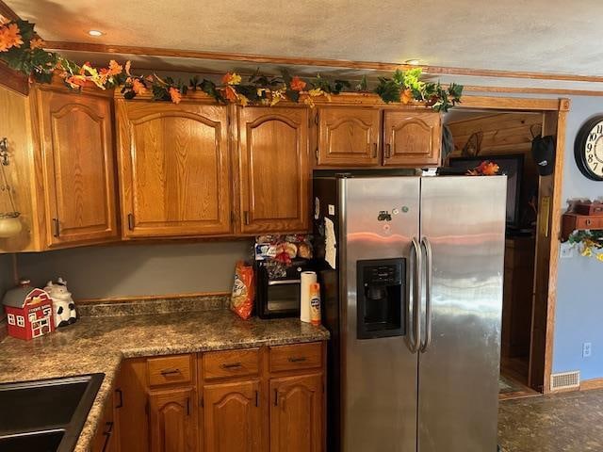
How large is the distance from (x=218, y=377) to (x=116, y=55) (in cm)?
168

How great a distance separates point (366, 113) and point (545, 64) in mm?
1033

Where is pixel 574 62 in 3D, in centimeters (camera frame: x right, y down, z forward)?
(152, -91, 245)

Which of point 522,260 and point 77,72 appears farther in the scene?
point 522,260

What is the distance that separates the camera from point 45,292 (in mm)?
2355

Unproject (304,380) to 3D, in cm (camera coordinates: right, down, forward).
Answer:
(2, 83, 236)

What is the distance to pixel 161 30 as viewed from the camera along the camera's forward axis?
1.86 m

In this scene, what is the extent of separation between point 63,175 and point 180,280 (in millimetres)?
948

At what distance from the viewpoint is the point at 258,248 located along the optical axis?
259 cm

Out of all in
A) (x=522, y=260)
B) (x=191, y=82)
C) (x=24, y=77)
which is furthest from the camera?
(x=522, y=260)

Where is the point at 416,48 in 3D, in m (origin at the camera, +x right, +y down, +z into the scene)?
(0.57, -0.87, 2.15)

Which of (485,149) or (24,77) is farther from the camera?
(485,149)

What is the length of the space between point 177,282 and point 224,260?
319 millimetres

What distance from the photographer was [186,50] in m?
2.13

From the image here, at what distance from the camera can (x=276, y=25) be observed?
5.94 feet

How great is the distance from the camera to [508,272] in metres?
4.16

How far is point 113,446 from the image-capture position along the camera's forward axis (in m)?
1.98

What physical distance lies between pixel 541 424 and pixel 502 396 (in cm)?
38

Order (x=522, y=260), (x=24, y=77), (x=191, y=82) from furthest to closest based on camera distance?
(x=522, y=260) > (x=191, y=82) > (x=24, y=77)

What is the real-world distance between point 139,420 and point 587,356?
3.43 m

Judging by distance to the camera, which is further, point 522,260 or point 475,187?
point 522,260

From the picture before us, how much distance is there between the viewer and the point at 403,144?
2641 mm

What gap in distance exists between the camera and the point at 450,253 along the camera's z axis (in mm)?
2332
